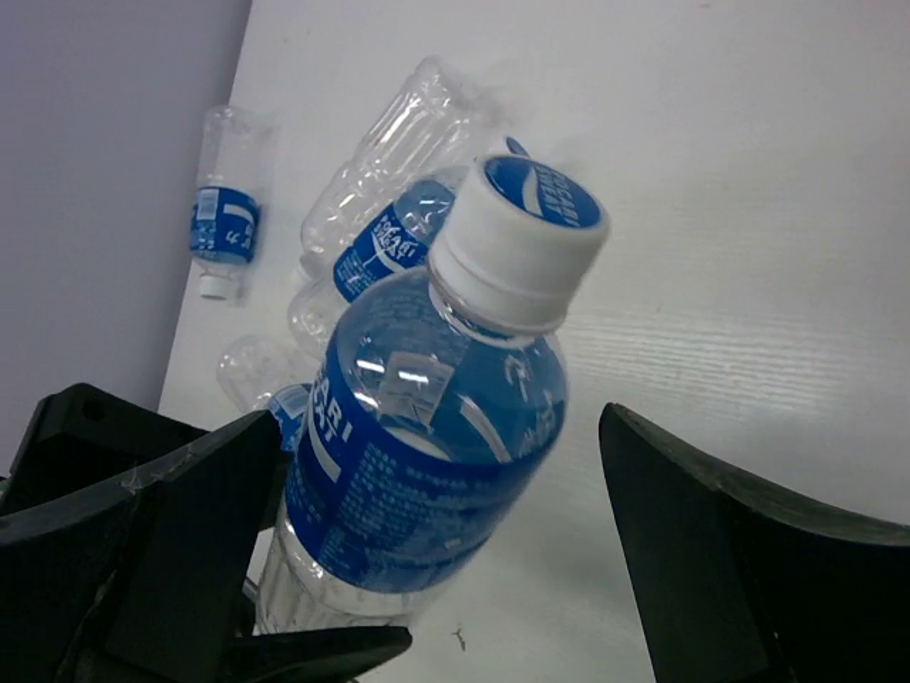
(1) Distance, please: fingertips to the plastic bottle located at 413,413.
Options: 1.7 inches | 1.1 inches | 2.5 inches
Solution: 1.7 inches
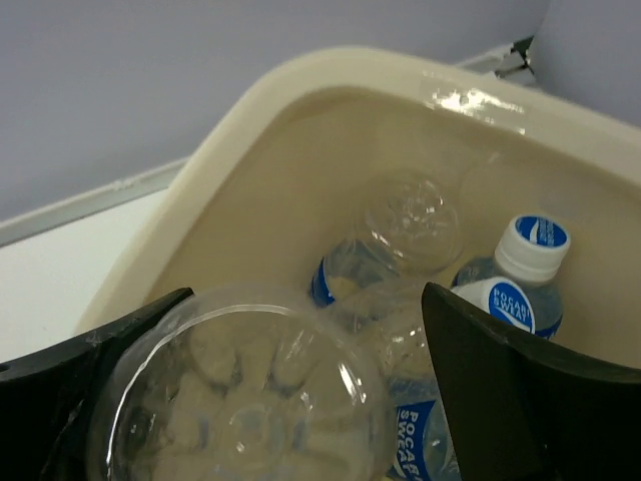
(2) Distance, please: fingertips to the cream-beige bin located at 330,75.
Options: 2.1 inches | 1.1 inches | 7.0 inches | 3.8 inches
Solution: 3.8 inches
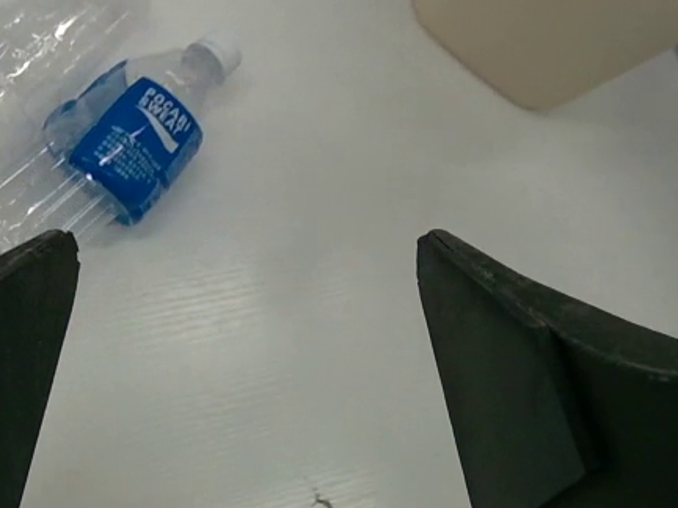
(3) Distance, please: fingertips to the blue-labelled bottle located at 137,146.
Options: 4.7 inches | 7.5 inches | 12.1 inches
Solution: 7.5 inches
